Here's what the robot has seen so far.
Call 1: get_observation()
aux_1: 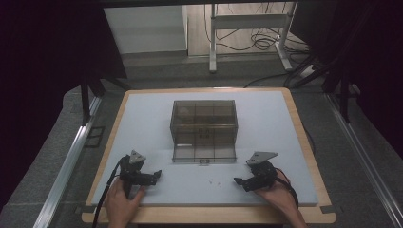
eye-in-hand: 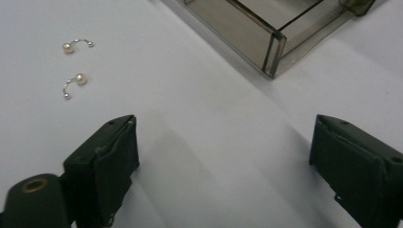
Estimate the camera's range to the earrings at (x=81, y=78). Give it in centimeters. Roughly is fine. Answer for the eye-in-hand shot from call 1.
13 centimetres

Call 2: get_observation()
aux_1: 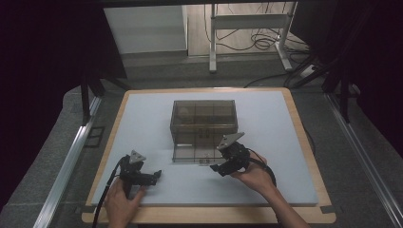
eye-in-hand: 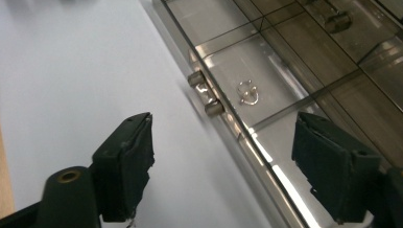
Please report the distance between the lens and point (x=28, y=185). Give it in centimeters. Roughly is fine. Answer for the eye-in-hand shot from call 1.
6 centimetres

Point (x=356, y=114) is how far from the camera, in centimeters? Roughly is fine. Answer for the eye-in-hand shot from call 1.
11 centimetres

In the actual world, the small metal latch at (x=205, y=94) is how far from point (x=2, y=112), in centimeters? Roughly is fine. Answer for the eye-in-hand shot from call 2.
15 centimetres

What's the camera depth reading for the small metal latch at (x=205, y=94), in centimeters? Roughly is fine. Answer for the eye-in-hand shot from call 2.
15 centimetres

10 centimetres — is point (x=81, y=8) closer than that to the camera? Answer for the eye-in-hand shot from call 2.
no

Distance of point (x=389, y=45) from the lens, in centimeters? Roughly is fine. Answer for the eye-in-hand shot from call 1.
13 centimetres

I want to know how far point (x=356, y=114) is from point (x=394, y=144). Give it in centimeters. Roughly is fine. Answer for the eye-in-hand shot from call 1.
2 centimetres

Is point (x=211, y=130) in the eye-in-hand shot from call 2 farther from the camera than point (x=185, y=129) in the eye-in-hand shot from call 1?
yes

